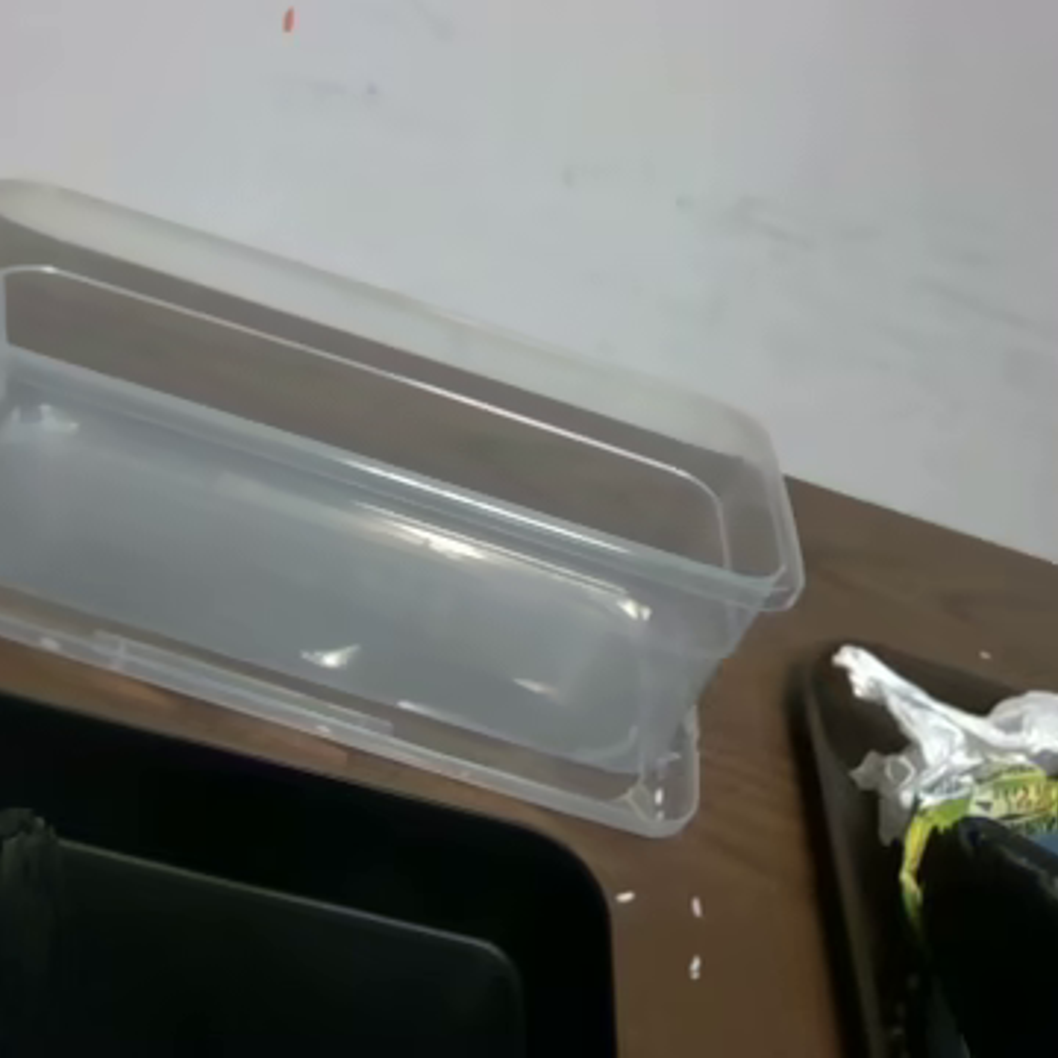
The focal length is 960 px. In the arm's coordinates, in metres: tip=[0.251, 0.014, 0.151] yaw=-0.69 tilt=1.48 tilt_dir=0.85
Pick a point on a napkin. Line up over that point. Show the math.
Napkin: at (959, 730)
Going straight down, the gripper lands: below the picture
Error right in the picture ~ 0.217 m
Error up in the picture ~ 0.199 m
Picture right, in the arm's axes = (cos(yaw), sin(yaw)) = (cos(-0.69), sin(-0.69)) = (0.771, -0.637)
Picture up, in the arm's axes = (-sin(yaw), cos(yaw)) = (0.637, 0.771)
Move = error right * picture right + error up * picture up = 0.217 * (0.771, -0.637) + 0.199 * (0.637, 0.771) = (0.294, 0.015) m
Goal = tip + move = (0.251, 0.014) + (0.294, 0.015) = (0.545, 0.029) m
Length of the move = sqrt(0.294**2 + 0.015**2) = 0.294 m
Already lined up (within 0.02 m)? 0.294 >= 0.02, so no
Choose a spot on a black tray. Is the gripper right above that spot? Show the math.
Black tray: at (286, 856)
Going straight down, the gripper lands: below the picture
Error right in the picture ~ -0.014 m
Error up in the picture ~ 0.111 m
Picture right, in the arm's axes = (cos(yaw), sin(yaw)) = (cos(-0.69), sin(-0.69)) = (0.771, -0.637)
Picture up, in the arm's axes = (-sin(yaw), cos(yaw)) = (0.637, 0.771)
Move = error right * picture right + error up * picture up = -0.014 * (0.771, -0.637) + 0.111 * (0.637, 0.771) = (0.060, 0.094) m
Goal = tip + move = (0.251, 0.014) + (0.060, 0.094) = (0.311, 0.108) m
Length of the move = sqrt(0.060**2 + 0.094**2) = 0.112 m
Lined up (within 0.02 m)? 0.112 >= 0.02, so no
